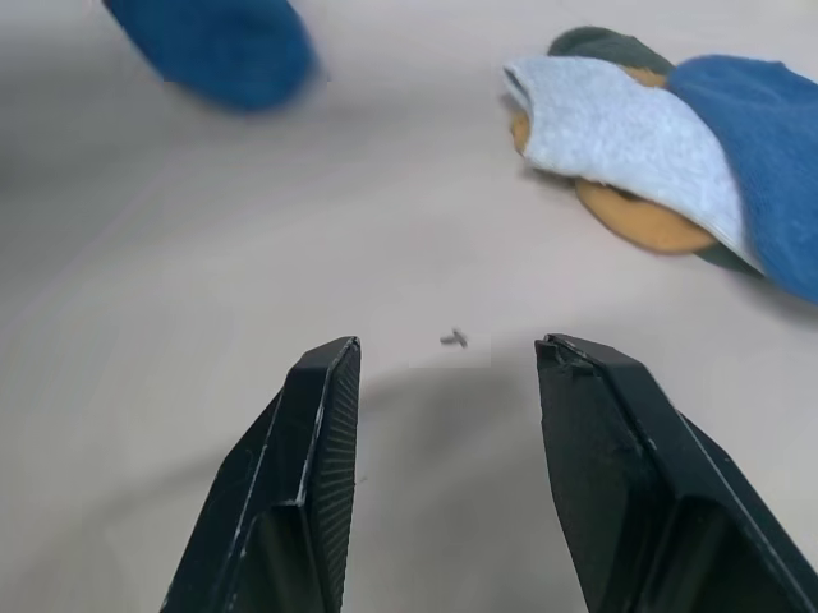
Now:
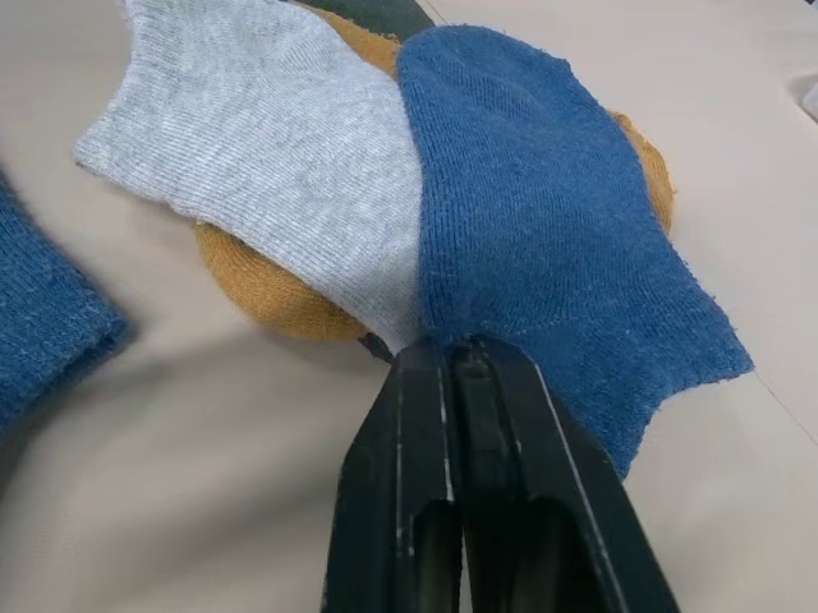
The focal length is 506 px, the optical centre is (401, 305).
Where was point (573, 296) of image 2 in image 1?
out of view
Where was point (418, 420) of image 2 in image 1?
on the gripper
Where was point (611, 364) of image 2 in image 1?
out of view
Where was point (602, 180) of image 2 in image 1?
out of view
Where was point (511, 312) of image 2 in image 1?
out of view
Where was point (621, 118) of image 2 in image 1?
out of view
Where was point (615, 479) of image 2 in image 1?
on the gripper
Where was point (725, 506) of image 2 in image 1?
out of view
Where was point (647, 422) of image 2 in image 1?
out of view
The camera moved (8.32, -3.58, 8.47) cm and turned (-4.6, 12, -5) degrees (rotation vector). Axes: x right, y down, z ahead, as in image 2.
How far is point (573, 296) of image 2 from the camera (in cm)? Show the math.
Match in image 1: out of view, so can't triangulate
Estimated depth: about 10.8 cm
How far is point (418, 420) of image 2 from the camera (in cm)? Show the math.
Match in image 1: it moves with the camera, so can't triangulate
Estimated depth: about 6.6 cm
